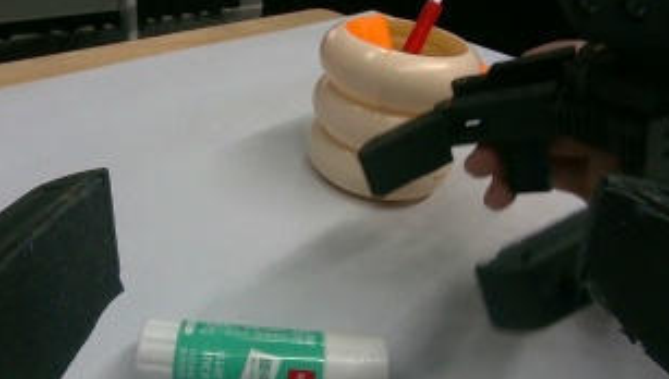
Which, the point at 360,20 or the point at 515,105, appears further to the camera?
the point at 360,20

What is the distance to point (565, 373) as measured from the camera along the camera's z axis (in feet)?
0.75

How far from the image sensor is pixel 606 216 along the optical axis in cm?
8.3

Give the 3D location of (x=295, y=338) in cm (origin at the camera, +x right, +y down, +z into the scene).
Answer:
(-1.6, 5.8, 18.6)

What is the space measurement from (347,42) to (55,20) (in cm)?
217.4

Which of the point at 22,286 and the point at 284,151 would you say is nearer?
the point at 22,286

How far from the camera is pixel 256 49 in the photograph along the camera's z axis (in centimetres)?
52.5

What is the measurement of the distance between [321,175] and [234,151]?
6.6 centimetres

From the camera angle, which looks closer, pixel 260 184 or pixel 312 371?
pixel 312 371

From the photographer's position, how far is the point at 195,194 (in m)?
0.29

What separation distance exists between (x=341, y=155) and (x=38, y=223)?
0.25 metres

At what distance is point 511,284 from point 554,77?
0.369 feet

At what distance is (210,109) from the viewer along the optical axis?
386 mm

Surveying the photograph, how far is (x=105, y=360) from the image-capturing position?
190mm

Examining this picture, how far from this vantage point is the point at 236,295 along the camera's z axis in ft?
0.76

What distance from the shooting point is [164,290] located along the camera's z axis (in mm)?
225

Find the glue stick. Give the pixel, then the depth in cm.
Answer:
[262, 360], 17.9 cm

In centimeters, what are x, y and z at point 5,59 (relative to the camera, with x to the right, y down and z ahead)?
(-126.5, -49.8, 170.8)
